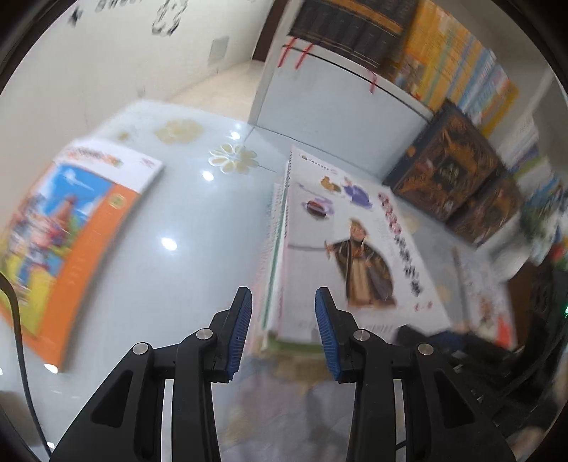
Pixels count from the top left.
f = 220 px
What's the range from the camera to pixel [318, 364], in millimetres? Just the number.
179
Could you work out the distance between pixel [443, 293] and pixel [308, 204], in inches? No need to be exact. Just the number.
12
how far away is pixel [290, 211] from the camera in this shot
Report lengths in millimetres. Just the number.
188
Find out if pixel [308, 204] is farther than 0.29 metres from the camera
No.
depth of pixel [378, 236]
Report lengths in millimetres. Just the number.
220
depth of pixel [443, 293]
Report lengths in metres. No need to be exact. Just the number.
0.30
